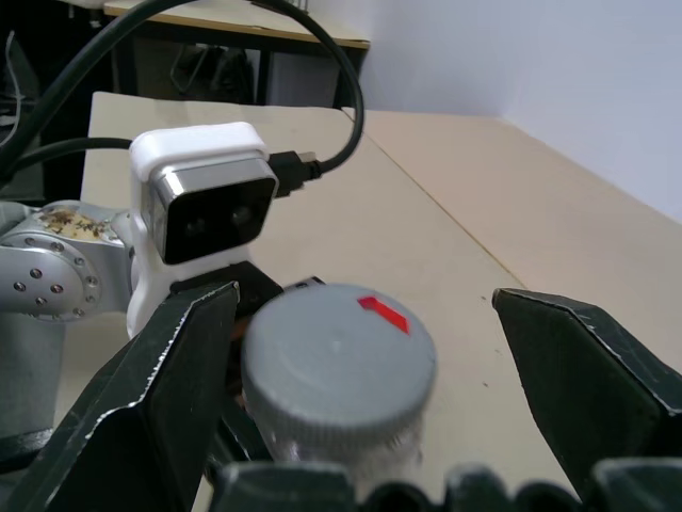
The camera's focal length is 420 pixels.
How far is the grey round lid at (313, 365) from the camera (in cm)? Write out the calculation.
Physical size ~ 4.5 cm
Edges: (242, 365), (435, 365)
Size in the image = 435 - 242 = 193 px
Distance = focal length * physical size / size in the image = 420 * 4.5 / 193 = 9.8 cm
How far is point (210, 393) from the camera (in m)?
0.079
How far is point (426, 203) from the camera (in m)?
0.520
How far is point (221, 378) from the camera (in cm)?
9.2
